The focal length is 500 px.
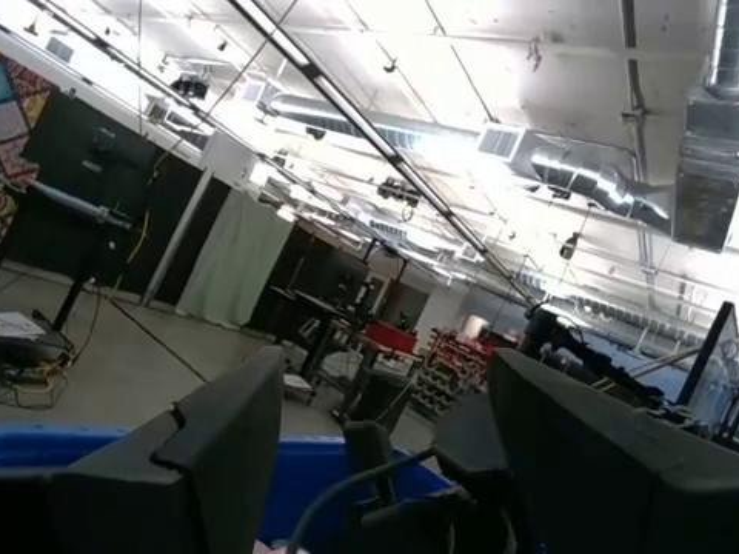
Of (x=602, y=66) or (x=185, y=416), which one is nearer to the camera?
(x=185, y=416)

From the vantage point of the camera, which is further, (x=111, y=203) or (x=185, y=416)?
(x=111, y=203)

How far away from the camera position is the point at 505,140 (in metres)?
3.693

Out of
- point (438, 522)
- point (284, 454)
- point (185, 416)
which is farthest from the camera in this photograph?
point (284, 454)

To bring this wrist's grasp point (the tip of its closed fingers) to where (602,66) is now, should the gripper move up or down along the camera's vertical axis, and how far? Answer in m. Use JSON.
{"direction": "up", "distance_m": 1.199}

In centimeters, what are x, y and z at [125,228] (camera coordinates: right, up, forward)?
(-152.1, 30.3, 301.9)

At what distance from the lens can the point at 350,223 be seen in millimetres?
5660

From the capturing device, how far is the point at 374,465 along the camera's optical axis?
38.9 centimetres

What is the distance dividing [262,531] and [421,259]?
17.017ft

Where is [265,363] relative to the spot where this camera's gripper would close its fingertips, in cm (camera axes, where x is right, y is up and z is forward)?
(-2.4, 0.4, -1.6)

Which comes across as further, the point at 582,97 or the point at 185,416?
the point at 582,97

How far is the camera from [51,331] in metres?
3.073

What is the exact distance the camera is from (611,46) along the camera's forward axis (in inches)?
106.38

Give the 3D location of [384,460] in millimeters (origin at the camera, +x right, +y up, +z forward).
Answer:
(11, -145, 391)

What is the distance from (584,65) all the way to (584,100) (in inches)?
12.89

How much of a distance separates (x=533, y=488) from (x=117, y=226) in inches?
131.11

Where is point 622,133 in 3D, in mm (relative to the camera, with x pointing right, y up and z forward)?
(1641, 936, 3320)

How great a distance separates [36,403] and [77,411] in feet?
0.655

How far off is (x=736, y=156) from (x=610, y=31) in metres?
0.870

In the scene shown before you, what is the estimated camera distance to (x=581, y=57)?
113.13 inches

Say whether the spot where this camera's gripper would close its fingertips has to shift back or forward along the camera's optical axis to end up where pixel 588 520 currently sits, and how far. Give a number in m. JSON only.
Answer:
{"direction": "back", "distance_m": 0.037}

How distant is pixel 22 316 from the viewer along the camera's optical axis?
3092mm

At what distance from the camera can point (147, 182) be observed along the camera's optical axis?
3103mm

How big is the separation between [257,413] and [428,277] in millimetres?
5514

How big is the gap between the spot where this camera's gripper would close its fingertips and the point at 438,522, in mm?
252

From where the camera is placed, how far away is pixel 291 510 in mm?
534

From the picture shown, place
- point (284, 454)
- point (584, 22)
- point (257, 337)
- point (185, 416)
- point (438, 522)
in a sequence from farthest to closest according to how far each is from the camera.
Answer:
point (257, 337) → point (584, 22) → point (284, 454) → point (438, 522) → point (185, 416)
